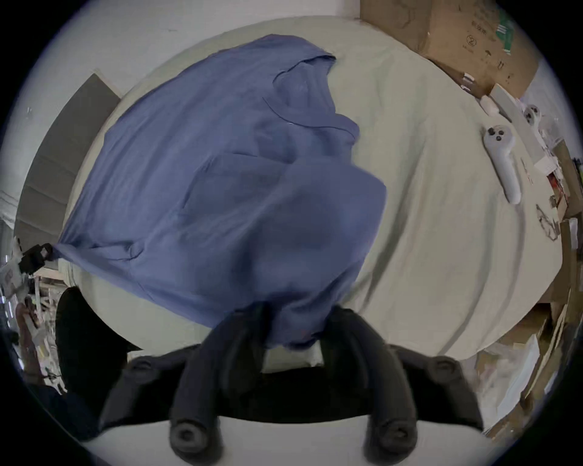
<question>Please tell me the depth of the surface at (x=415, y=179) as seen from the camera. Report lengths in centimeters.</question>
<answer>Its depth is about 11.9 cm.</answer>
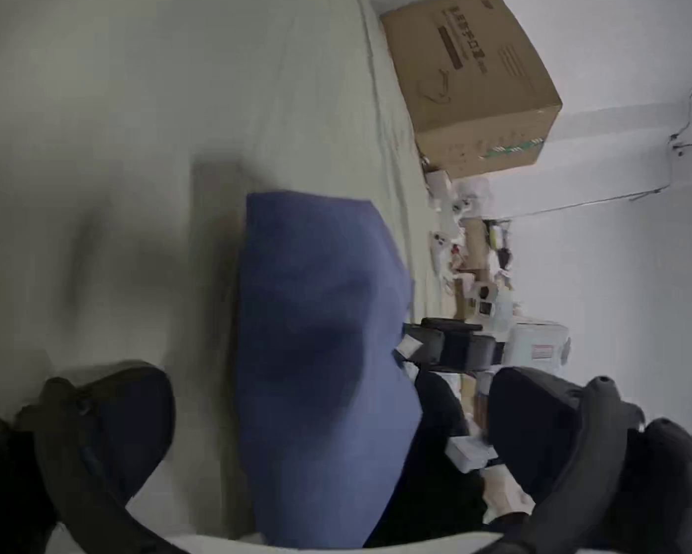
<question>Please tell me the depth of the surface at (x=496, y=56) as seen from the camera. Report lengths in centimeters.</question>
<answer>Its depth is about 61.5 cm.</answer>
